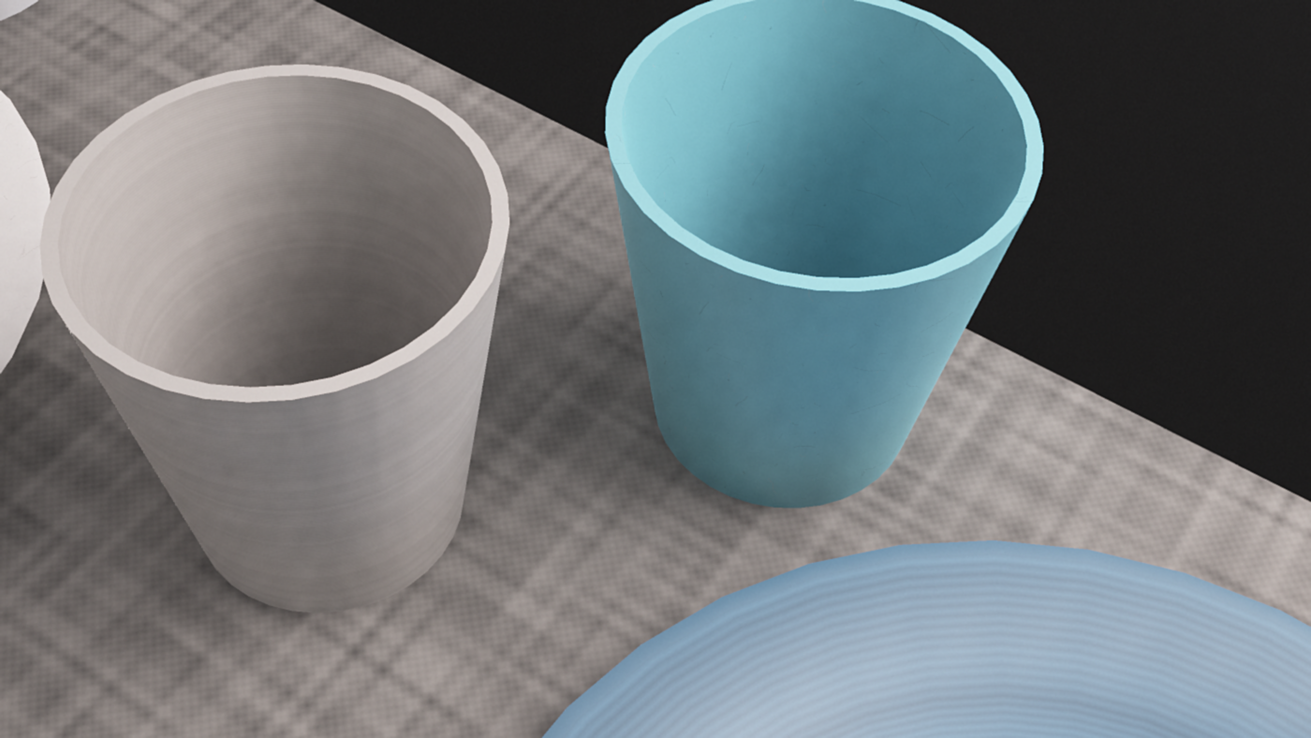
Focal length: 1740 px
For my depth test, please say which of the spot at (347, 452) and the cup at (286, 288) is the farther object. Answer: the cup at (286, 288)
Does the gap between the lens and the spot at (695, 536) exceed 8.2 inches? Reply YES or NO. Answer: YES
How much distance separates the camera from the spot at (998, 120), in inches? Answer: approx. 13.3 inches
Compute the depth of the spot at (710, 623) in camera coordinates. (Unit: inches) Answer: approx. 13.2 inches
